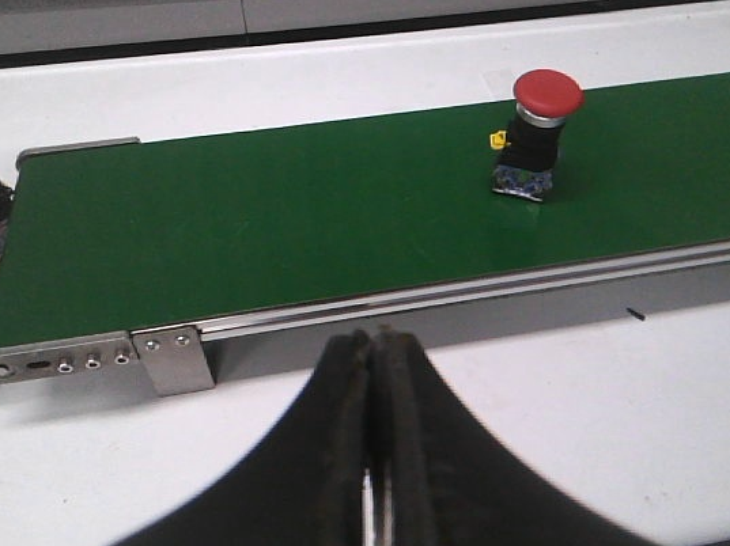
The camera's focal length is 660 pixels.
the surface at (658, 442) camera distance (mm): 393
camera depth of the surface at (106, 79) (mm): 592
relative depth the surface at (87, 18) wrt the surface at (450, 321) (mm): 138
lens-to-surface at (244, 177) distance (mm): 425
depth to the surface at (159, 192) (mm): 417
